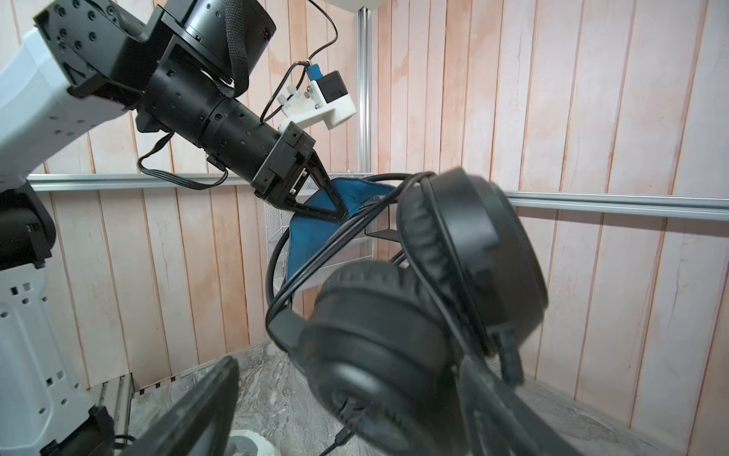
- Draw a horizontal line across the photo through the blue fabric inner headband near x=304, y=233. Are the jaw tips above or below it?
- In the photo, the jaw tips are below the blue fabric inner headband near x=304, y=233.
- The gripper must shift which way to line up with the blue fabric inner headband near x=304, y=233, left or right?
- Going by the photo, left.
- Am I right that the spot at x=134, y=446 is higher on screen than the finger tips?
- No.
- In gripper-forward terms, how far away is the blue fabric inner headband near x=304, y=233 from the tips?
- About 159 mm along the axis.
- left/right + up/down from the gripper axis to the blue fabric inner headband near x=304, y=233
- Shift 39 mm to the left and 34 mm down.
